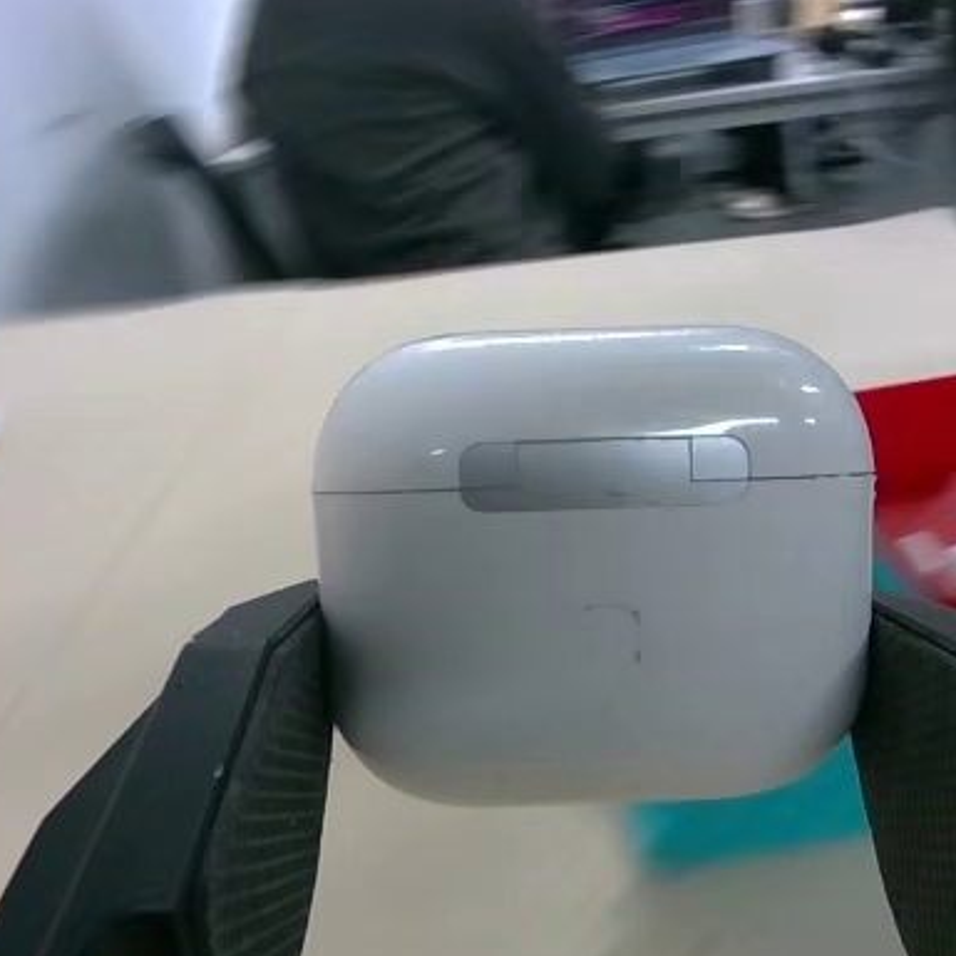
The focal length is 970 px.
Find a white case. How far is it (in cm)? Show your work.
Position in the image: (597, 537)
Opposite edges: (318, 575), (869, 555)
Apparent span = √((869 − 318)² + (575 − 555)²) = 551 px
Real span ≈ 5.2 cm
Distance from the camera = focal length × real span ÷ apparent span = 970 × 5.2 ÷ 551 = 9.2 cm
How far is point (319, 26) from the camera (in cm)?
88.1
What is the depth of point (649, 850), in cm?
21.5
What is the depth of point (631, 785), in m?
0.09
